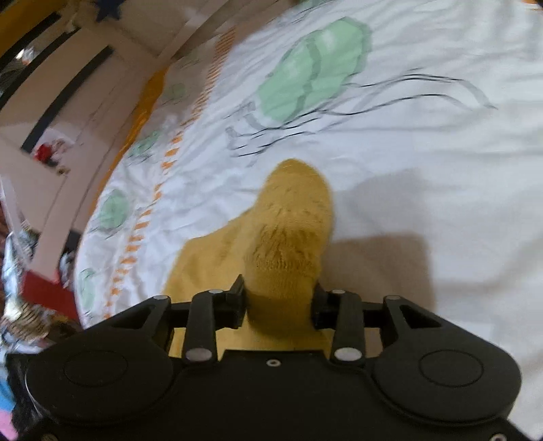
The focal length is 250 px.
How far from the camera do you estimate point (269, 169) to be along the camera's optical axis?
27.7 centimetres

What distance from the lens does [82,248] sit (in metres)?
0.58

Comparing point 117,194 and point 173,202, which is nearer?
point 173,202

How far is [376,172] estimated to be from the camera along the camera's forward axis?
6.69 inches

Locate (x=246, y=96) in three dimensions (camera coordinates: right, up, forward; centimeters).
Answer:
(-5.3, 23.9, 43.4)

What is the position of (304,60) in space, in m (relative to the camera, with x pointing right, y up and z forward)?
(0.047, 0.259, 0.343)

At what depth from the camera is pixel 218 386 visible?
46 millimetres

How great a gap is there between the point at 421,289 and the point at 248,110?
0.39 m

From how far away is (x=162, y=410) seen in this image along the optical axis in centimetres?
3.6

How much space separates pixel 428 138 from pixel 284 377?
17.3 centimetres

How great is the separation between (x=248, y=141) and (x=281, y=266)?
0.28 m

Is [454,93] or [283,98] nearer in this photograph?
[454,93]

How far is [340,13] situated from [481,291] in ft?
1.56

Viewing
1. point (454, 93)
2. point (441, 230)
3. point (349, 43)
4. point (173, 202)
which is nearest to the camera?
point (441, 230)

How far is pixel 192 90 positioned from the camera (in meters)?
0.76

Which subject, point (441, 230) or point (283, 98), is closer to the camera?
point (441, 230)

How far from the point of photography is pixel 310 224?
12.1 cm

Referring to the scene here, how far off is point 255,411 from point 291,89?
0.38m

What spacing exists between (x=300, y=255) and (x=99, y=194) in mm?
896

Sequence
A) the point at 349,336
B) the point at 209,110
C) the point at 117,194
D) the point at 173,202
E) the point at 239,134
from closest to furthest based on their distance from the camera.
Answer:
1. the point at 349,336
2. the point at 239,134
3. the point at 173,202
4. the point at 209,110
5. the point at 117,194

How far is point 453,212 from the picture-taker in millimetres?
118

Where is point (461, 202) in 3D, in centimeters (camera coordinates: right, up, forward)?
(10.8, 1.2, 11.7)

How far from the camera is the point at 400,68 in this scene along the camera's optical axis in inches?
7.67
